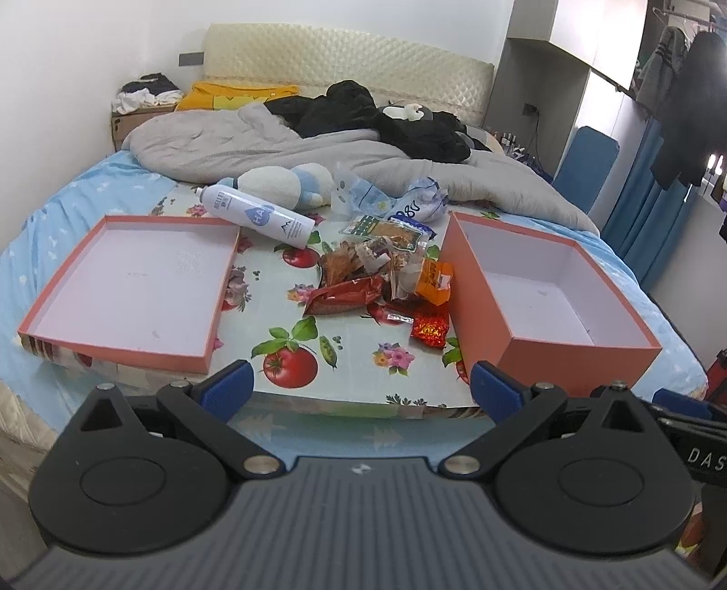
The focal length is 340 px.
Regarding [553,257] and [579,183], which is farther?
[579,183]

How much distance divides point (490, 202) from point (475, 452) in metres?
1.05

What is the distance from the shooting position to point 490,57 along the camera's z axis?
1772mm

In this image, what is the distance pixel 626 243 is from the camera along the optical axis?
1.95 metres

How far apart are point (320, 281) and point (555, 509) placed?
0.53m

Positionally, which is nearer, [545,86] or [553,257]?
[553,257]

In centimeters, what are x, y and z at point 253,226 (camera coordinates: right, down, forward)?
(-19.4, -10.3, 57.6)

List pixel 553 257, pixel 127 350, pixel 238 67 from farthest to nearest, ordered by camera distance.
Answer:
1. pixel 238 67
2. pixel 553 257
3. pixel 127 350

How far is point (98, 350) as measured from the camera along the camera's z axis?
0.31 m

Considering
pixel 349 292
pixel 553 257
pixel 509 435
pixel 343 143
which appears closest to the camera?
pixel 509 435

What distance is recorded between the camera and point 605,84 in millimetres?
1425

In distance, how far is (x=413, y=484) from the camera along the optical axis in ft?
0.18

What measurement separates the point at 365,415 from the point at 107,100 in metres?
2.06

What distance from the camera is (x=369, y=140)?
1011 mm

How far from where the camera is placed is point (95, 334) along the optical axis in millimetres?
366

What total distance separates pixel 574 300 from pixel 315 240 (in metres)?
0.55

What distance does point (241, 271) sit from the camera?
0.55 metres

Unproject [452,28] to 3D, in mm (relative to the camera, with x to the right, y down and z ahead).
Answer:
(565, -1621, 1648)

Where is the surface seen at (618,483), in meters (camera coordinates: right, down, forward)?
(0.050, 0.039, 0.043)

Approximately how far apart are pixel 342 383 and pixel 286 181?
41.3 centimetres

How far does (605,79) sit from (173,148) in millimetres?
2303

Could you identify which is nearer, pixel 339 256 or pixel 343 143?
pixel 339 256

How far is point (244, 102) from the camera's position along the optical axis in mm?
1486
